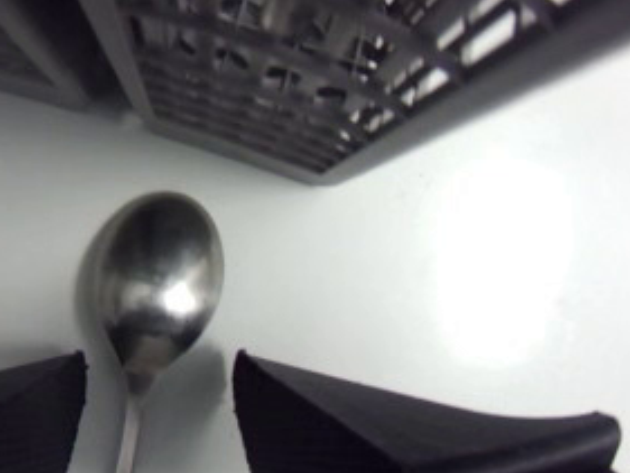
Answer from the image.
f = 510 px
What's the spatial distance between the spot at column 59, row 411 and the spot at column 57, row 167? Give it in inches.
2.3 in.
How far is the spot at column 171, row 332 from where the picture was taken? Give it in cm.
10.7 cm.
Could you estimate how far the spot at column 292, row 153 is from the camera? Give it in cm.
10.3 cm.
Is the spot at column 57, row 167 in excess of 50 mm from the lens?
Yes.
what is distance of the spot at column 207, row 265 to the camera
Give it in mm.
111 mm.
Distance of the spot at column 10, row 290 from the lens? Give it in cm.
10.7 cm.
